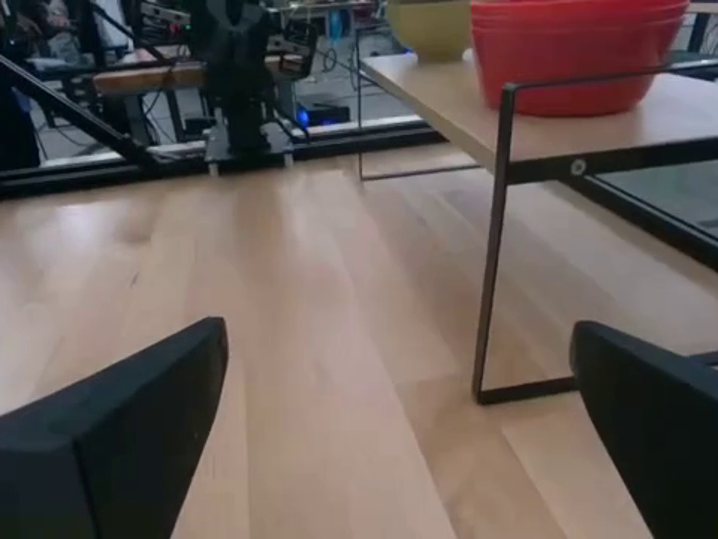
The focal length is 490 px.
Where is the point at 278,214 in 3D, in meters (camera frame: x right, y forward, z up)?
(-0.092, 0.561, 0.063)

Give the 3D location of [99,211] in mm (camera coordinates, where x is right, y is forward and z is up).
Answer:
(-330, 615, 73)

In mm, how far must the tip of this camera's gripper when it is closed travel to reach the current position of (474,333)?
260

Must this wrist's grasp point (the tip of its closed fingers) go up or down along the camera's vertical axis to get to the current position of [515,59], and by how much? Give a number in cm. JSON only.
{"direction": "up", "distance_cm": 12.5}

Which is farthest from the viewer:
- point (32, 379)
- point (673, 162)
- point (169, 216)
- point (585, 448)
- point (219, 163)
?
point (219, 163)

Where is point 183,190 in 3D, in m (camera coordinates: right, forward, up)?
(-0.237, 0.656, 0.106)

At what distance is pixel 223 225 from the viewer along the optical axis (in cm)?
54.9

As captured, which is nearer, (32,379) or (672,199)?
(32,379)

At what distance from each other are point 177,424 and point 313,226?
1.479 ft

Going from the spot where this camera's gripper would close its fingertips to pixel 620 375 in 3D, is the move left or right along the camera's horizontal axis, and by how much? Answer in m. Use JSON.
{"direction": "right", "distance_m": 0.039}

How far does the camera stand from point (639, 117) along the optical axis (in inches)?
9.62

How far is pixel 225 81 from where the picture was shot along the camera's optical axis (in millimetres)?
654

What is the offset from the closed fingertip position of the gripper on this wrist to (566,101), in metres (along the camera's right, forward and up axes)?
(0.094, 0.135, 0.103)

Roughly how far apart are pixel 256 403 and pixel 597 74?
0.868 ft

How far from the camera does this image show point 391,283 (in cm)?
41.9

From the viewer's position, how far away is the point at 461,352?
13.31 inches

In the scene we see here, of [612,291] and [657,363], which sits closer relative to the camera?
[657,363]

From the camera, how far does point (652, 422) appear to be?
0.082m

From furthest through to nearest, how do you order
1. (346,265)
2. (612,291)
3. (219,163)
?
1. (219,163)
2. (346,265)
3. (612,291)

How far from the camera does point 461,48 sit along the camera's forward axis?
1.579 feet

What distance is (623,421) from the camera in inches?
3.53

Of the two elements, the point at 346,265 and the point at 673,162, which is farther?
the point at 346,265

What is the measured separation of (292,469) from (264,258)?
0.247 m

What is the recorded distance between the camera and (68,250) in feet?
1.707

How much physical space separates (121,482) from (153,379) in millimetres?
15

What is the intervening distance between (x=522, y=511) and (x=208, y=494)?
16.1 centimetres

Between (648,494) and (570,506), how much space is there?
0.600ft
